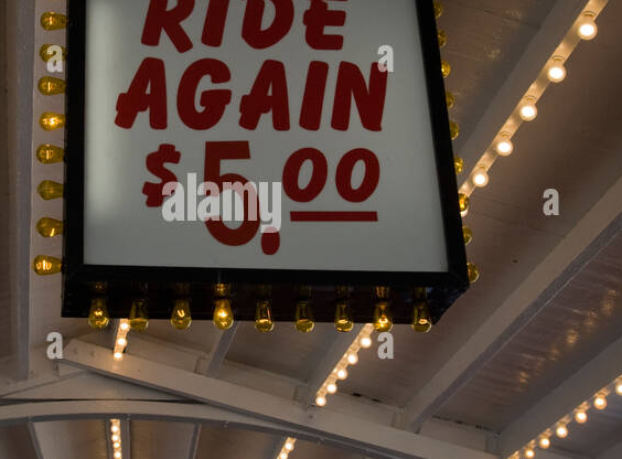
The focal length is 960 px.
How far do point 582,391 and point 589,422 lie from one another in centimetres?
109

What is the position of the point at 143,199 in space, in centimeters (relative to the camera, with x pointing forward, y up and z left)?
(266, 9, 47)

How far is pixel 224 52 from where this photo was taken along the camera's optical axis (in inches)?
115

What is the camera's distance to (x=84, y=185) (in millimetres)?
2624

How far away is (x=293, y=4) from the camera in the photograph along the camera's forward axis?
10.00 feet

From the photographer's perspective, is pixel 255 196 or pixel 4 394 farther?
pixel 4 394

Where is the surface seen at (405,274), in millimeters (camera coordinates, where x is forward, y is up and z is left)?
(2690, -125, -258)

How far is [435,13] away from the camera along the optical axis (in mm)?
3135

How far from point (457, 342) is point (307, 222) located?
6.13m

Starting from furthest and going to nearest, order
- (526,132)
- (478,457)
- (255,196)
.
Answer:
(478,457)
(526,132)
(255,196)

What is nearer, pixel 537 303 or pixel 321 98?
pixel 321 98

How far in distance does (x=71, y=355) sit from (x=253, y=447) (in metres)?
3.74

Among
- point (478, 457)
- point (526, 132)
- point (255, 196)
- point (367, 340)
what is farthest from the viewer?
point (478, 457)

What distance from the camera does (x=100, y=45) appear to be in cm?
284

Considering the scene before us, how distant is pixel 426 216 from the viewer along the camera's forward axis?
2.83 m

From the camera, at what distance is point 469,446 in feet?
33.2

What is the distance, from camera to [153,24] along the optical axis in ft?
9.51

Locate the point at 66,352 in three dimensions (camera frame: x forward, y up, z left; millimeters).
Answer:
(9444, -1243, 2470)

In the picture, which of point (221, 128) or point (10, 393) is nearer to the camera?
point (221, 128)

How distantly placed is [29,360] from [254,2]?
23.1 feet

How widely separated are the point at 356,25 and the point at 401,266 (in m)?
0.83

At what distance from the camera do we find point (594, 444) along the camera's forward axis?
10.0 metres

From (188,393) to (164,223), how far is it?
7.24 m
